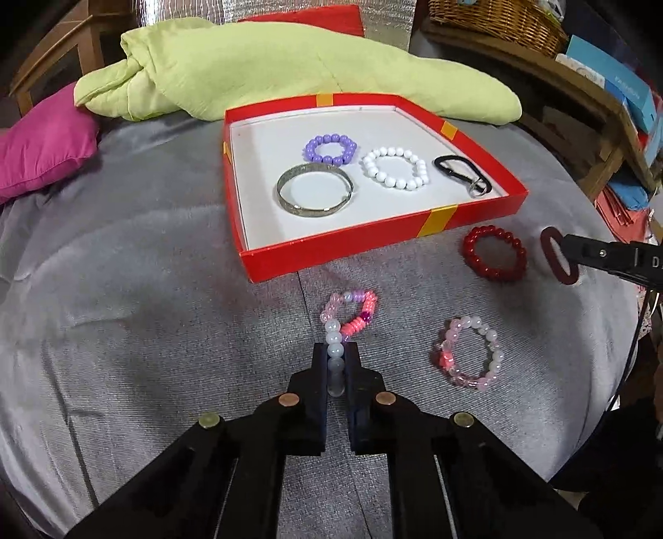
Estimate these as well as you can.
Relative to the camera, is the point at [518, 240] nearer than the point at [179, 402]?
No.

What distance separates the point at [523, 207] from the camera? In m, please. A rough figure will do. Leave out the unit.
0.22

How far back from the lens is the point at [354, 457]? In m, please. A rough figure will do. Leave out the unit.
0.11

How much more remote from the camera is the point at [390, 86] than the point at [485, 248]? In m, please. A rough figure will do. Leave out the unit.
0.13

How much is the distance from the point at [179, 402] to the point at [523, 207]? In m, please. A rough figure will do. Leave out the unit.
0.36

